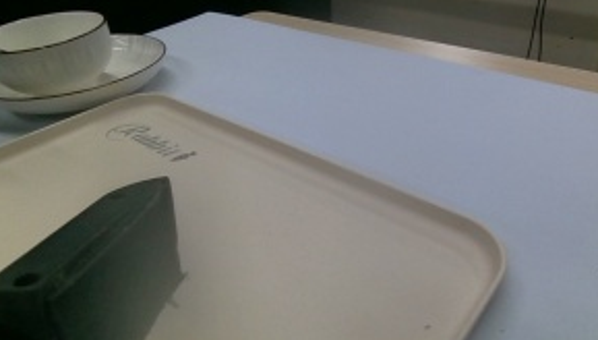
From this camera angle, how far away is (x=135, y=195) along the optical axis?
0.085 meters

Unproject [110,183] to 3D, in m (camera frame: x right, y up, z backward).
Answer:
(-0.136, -0.010, -0.344)

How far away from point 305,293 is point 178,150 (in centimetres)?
18.6

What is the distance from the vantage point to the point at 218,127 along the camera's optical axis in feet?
1.274

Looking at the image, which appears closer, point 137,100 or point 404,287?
point 404,287

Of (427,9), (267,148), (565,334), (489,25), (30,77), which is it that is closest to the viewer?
(565,334)

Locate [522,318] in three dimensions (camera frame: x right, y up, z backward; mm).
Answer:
(107, -71, -205)

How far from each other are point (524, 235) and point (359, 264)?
98 mm

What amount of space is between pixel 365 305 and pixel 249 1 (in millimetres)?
1008

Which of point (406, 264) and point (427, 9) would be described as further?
point (427, 9)

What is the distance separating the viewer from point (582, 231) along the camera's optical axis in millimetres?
244

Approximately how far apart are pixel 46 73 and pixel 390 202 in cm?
33.3

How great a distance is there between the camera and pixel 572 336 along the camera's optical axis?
7.62 inches

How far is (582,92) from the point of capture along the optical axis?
380 mm

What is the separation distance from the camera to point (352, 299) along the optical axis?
227mm

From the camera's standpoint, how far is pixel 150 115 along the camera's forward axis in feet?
1.410

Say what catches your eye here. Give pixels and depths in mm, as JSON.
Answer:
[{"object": "bowl", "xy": [50, 50], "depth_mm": 413}]

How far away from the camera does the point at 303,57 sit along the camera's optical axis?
52.0 centimetres
